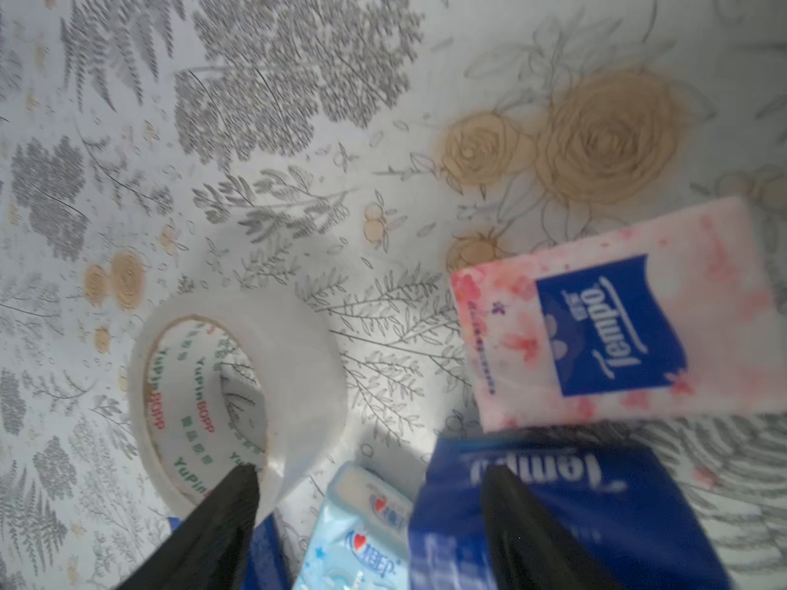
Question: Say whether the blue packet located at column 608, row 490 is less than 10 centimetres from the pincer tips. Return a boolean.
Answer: true

